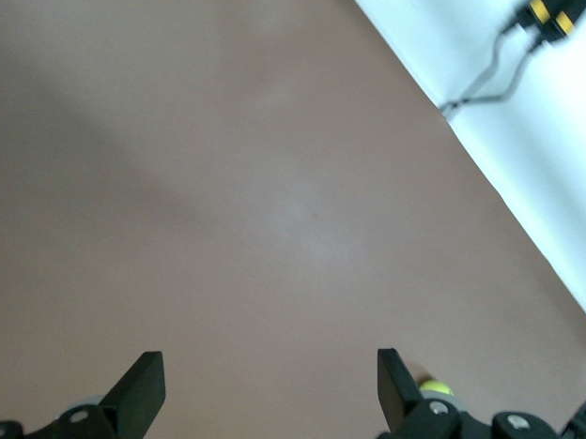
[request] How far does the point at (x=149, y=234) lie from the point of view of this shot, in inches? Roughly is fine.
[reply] I'd estimate 21 inches.
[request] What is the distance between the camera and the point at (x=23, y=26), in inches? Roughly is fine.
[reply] Somewhere near 19 inches.
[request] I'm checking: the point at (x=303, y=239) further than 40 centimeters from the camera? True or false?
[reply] True.
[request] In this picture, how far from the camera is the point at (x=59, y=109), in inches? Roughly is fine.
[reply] It's roughly 19 inches from the lens.
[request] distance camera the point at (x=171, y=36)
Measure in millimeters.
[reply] 512 millimeters or so.
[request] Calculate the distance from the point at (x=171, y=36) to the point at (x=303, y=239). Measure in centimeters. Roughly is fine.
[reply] I'd say 36 centimeters.
